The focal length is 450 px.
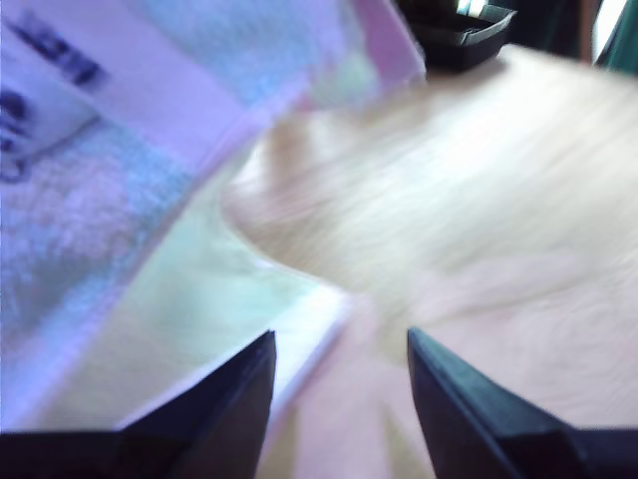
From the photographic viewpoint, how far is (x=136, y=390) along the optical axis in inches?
9.55

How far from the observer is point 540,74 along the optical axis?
22.22 inches

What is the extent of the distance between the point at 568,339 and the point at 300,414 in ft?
0.511

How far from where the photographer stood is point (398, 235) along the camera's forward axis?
0.333 meters

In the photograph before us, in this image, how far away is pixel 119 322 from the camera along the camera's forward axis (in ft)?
0.914

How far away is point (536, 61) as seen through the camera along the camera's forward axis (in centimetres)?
60.0

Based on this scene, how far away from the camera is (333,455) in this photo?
0.212m

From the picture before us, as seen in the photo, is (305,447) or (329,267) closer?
(305,447)

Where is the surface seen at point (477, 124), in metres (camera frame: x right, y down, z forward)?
(0.155, -0.124, 0.466)

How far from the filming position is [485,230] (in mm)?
333

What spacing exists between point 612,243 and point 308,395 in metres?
0.237

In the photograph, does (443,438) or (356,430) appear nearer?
(443,438)

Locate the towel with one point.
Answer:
(101,201)

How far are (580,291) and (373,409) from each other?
15.5 centimetres

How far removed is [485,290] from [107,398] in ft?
0.749

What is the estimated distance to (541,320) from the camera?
0.267 metres

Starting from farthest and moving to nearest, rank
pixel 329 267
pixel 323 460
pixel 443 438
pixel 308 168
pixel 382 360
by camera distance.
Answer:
pixel 308 168, pixel 329 267, pixel 382 360, pixel 323 460, pixel 443 438

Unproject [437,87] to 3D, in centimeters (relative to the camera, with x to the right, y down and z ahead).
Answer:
(13.4, -19.0, 54.6)
